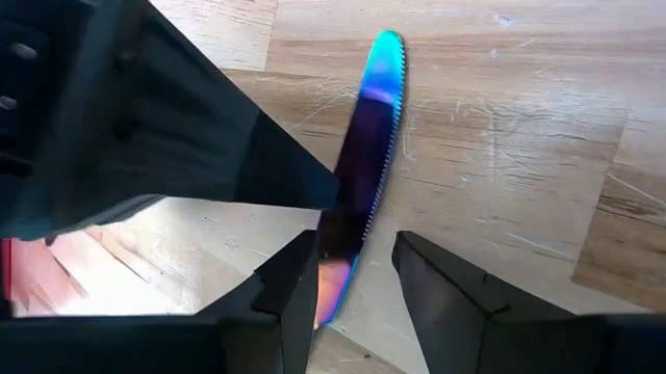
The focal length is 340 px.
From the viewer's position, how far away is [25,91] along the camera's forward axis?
6.5 cm

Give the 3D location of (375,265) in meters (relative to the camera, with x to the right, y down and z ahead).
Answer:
(0.013, 0.024, 0.104)

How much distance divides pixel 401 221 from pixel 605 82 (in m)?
0.058

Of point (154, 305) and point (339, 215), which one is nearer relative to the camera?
point (339, 215)

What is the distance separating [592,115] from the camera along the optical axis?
74mm

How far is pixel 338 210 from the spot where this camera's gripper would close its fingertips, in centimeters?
1.4

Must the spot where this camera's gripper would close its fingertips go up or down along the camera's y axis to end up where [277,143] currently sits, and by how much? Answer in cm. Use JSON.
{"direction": "up", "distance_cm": 3.1}

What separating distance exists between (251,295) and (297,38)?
0.309ft

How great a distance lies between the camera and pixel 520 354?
0.050m

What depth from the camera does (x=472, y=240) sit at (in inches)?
3.46

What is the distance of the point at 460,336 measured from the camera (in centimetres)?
6.8

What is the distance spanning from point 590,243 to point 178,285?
0.158 m

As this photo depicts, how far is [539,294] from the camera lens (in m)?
0.079

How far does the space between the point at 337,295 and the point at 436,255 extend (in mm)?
41

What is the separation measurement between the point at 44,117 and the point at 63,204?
1.8 cm

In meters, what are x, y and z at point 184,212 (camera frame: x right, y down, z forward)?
(-0.071, 0.012, 0.161)

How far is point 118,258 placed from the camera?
0.630 ft

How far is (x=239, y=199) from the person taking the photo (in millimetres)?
87

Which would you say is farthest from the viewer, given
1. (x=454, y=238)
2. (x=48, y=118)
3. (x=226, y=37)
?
(x=226, y=37)

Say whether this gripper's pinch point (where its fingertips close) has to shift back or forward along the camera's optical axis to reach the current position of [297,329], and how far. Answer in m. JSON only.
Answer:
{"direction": "back", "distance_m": 0.041}

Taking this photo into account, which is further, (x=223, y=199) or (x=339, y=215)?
(x=339, y=215)

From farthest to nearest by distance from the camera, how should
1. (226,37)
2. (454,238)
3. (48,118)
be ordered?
(226,37) > (454,238) > (48,118)

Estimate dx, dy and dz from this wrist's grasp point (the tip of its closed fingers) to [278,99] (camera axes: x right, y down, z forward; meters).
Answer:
(-0.031, -0.052, 0.018)

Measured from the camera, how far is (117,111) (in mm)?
73

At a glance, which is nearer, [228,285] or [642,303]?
[642,303]

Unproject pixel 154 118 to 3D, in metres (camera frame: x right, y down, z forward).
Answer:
(-0.041, -0.016, 0.077)
